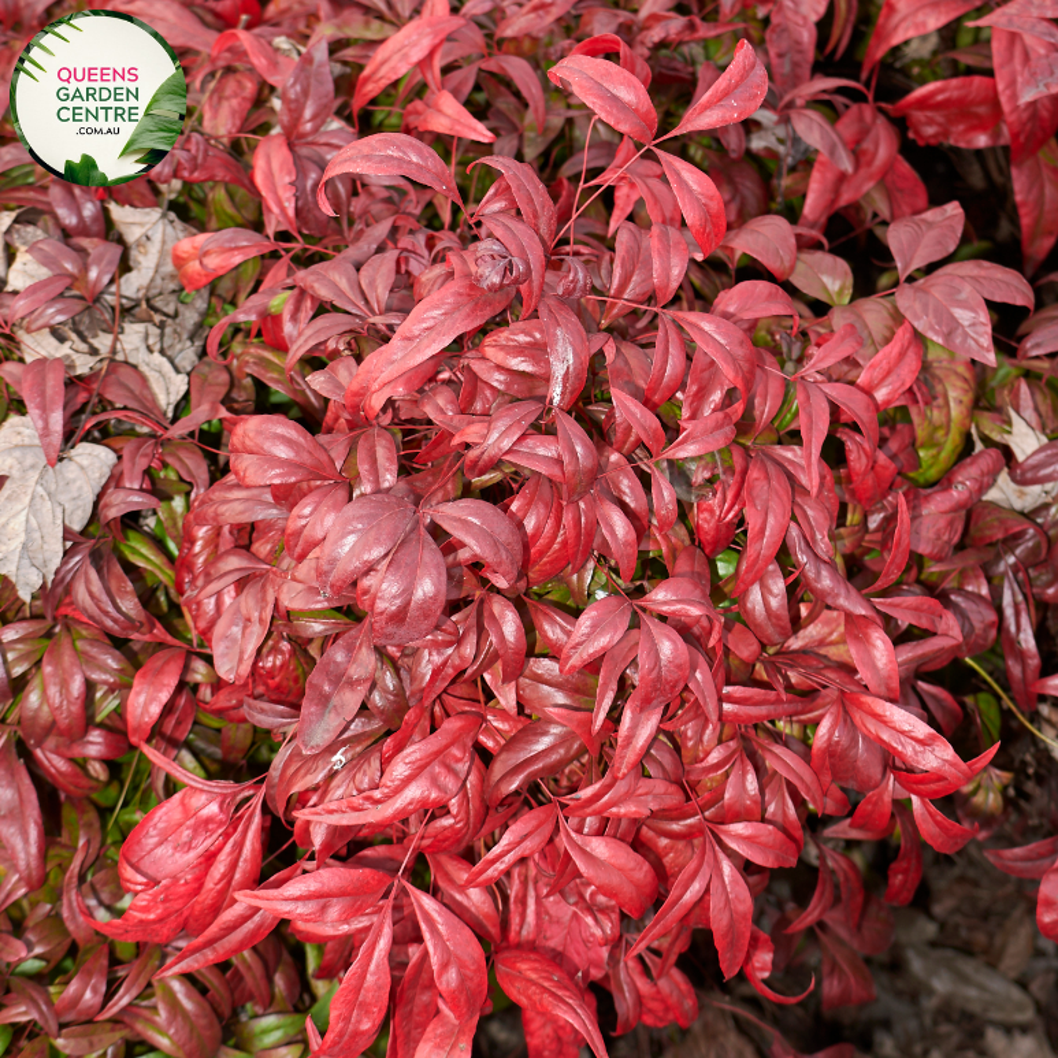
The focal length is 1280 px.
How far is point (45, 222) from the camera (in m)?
0.493
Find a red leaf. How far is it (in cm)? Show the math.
Pixel: (409, 779)
Edge pixels: (300, 817), (508, 743)
Apparent size = sqrt((508 - 300)^2 + (817 - 743)^2) = 221 px
Real size ≈ 6.8 cm
Depth = focal length * real size / apparent size = 1280 * 6.8 / 221 = 39.4 cm
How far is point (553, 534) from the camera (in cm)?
38.7
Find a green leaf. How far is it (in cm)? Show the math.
Pixel: (942, 412)
Edge pixels: (932, 483), (950, 352)
Apparent size = sqrt((950 - 932)^2 + (483 - 352)^2) = 132 px
Real size ≈ 4.8 cm
Depth = focal length * real size / apparent size = 1280 * 4.8 / 132 = 46.5 cm
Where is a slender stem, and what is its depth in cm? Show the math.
Pixel: (582, 175)
Edge pixels: (570, 252), (593, 114)
Apparent size = sqrt((593 - 570)^2 + (252 - 114)^2) = 140 px
Real size ≈ 4.4 cm
Depth = focal length * real size / apparent size = 1280 * 4.4 / 140 = 40.2 cm
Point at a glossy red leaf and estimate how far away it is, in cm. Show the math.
Pixel: (389, 164)
Edge pixels: (327, 164), (444, 164)
Apparent size = 444 - 327 = 117 px
Real size ≈ 3.5 cm
Depth = focal length * real size / apparent size = 1280 * 3.5 / 117 = 38.3 cm
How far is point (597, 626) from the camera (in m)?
0.385
